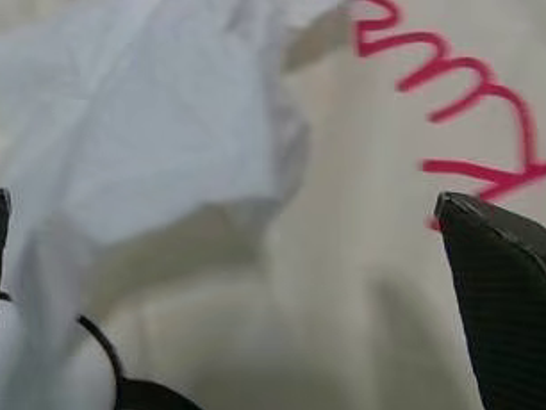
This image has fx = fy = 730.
I want to know how far the crumpled white tissue at 147,84 is from the point at 127,2. Use metres. Answer in JSON.
=> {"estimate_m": 0.06}
Tell me if the point at 495,369 is farther away than the crumpled white tissue at 147,84. Answer in JSON.
=> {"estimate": false}
camera to the point at 511,54 distance pls
Use metres. Answer in JSON.
=> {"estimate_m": 0.20}
Is the point at 273,59 nearer the camera than the point at 127,2 is? Answer in JSON.
=> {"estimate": true}
If you measured straight from the point at 116,27 to the point at 41,20 with a ruler, what would you get? Use metres. Answer in JSON.
=> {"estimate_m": 0.03}
At what distance from the camera does the point at 41,20 appear? Use metres. Answer in JSON.
=> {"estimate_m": 0.19}
If I'm looking through this camera, how far away is the point at 489,164? Use metres. Answer in JSON.
=> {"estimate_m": 0.19}
